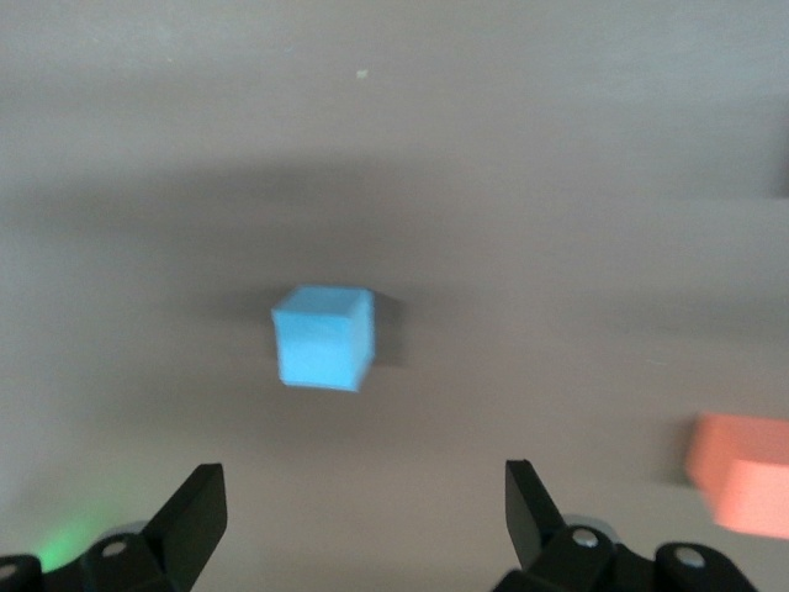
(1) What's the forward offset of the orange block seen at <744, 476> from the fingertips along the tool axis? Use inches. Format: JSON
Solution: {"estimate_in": 6.1}
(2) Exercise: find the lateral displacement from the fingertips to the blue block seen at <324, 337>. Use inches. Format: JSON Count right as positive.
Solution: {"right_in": -1.5}
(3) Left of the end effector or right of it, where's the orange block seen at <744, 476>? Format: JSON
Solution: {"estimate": "right"}
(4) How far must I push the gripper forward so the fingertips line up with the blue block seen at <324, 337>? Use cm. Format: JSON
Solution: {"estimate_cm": 16.5}
